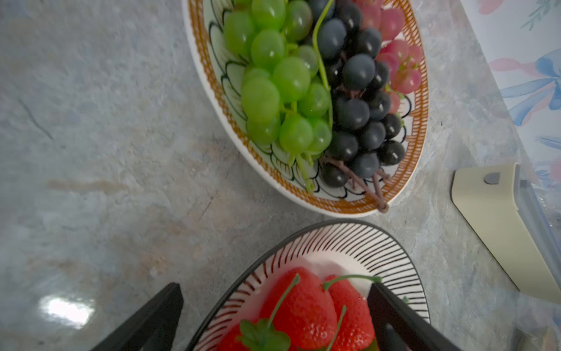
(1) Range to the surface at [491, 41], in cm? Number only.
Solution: 37.6
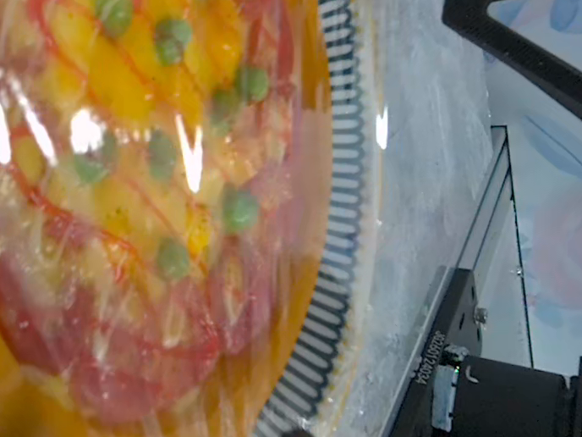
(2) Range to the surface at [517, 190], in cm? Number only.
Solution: 69.3
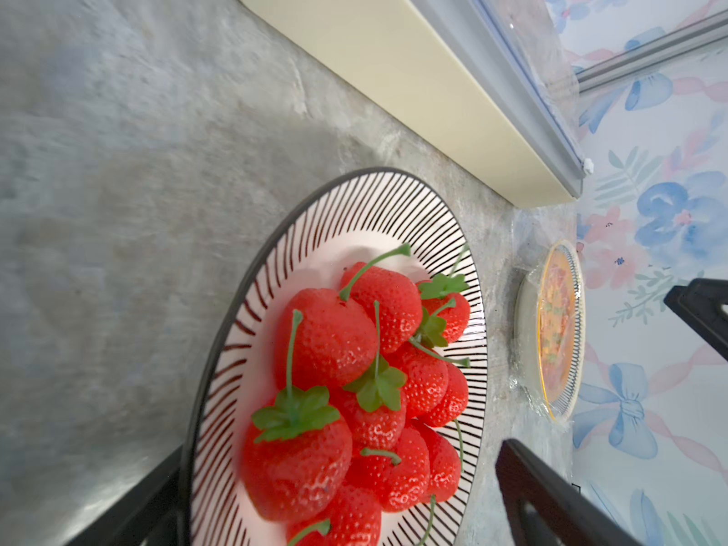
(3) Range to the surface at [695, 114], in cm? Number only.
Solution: 53.1
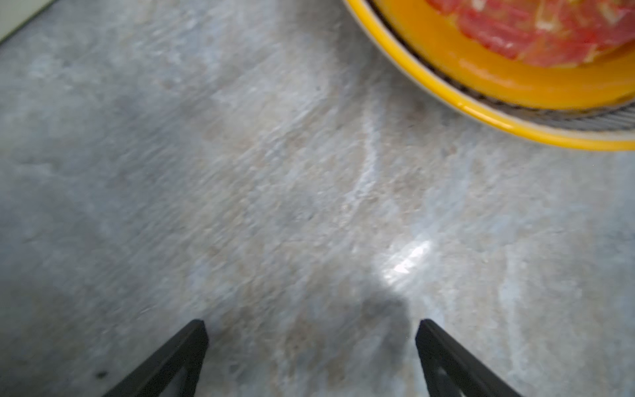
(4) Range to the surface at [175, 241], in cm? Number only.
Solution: 9.7
